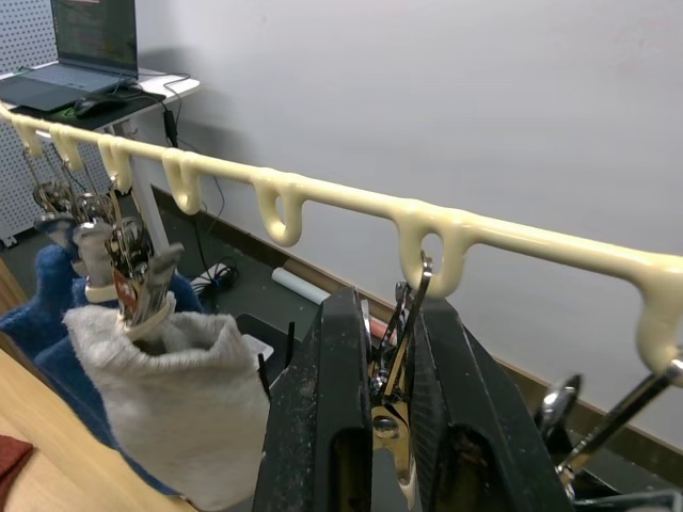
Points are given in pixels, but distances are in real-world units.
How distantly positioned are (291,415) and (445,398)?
0.078 feet

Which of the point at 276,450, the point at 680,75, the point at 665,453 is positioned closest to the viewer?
the point at 276,450

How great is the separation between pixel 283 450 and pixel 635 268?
6.1cm

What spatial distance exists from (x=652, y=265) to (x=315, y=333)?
57mm

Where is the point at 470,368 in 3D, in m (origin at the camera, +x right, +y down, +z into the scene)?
(0.021, 0.019, 0.069)

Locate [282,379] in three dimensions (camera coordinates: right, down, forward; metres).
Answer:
(-0.010, 0.021, 0.070)

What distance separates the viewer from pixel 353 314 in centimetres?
8.0

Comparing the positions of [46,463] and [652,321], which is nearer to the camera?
[652,321]

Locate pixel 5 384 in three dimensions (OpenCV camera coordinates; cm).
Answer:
(-30.7, 12.1, 37.7)

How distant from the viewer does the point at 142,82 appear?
1.055 meters

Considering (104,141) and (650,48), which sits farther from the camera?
(650,48)

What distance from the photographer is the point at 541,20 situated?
25.51 inches

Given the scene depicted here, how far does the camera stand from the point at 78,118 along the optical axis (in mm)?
882

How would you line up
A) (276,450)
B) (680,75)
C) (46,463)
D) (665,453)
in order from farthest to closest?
(665,453)
(680,75)
(46,463)
(276,450)

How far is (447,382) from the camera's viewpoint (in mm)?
66

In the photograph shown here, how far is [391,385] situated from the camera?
0.086 meters

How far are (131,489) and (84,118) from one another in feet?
2.745

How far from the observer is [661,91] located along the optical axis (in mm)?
613

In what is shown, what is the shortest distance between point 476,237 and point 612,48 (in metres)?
0.732

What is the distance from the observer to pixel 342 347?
72 millimetres

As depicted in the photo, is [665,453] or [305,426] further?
[665,453]

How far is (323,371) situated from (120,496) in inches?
12.97

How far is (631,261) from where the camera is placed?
6.6cm
